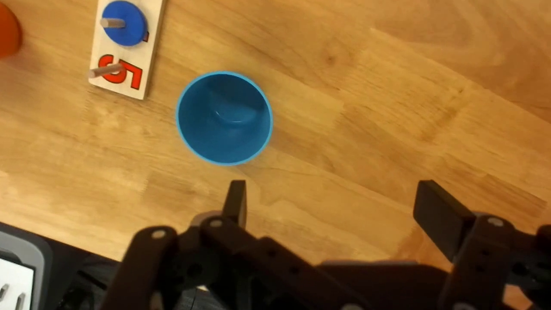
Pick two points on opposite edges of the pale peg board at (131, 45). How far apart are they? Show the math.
Actual span ≈ 5.7 cm
Edges: (93, 38), (154, 50)
Span in the image = sqrt((154 - 93)^2 + (50 - 38)^2) = 62 px
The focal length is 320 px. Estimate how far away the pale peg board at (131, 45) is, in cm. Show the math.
Depth = focal length * actual span / span in the image = 320 * 5.7 / 62 = 29.4 cm
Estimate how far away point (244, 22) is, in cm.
30.5
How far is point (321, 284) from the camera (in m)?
0.075
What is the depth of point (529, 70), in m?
0.322
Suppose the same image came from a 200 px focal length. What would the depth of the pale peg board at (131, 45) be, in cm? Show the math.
Depth = focal length * actual span / span in the image = 200 * 5.7 / 62 = 18.4 cm
